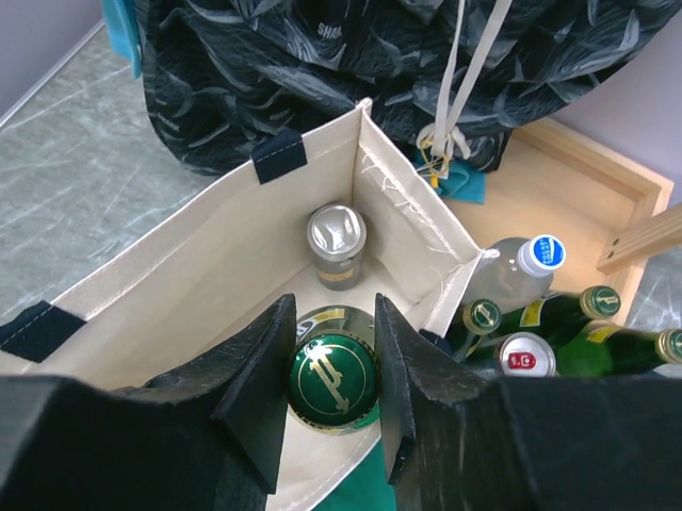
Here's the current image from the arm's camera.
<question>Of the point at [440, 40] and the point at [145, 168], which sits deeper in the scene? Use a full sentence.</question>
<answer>In terms of distance to the camera, between the point at [440, 40] and the point at [145, 168] the larger belongs to the point at [145, 168].</answer>
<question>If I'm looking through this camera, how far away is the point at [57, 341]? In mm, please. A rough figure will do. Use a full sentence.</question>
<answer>In this image, the depth of the point at [57, 341] is roughly 264 millimeters.</answer>
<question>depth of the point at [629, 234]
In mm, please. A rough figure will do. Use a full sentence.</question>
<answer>Seen from the camera, the point at [629, 234] lies at a depth of 511 millimeters.</answer>
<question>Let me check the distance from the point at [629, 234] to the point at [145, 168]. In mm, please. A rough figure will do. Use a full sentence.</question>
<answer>Going straight from the point at [629, 234] to the point at [145, 168] covers 625 millimeters.</answer>
